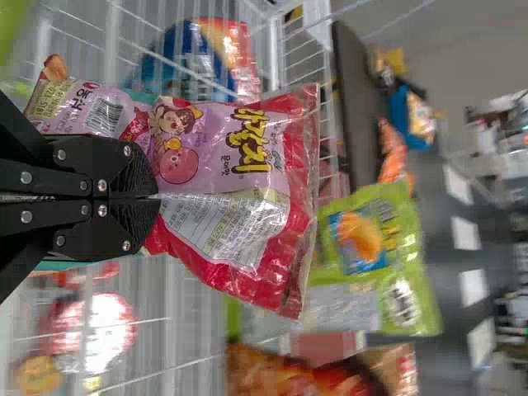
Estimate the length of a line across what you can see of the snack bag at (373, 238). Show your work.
True size ≈ 15.2 cm
Endpoints: (373, 185), (373, 330)
Size in the image = 330 − 185 = 145 px
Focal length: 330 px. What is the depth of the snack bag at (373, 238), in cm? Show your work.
Depth = focal length × true size / size in the image = 330 × 15.2 / 145 = 34.6 cm
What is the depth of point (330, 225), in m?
0.346
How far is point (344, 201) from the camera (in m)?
0.355
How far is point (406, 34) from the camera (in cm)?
155.2
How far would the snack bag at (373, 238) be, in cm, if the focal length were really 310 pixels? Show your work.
Depth = focal length × true size / size in the image = 310 × 15.2 / 145 = 32.5 cm
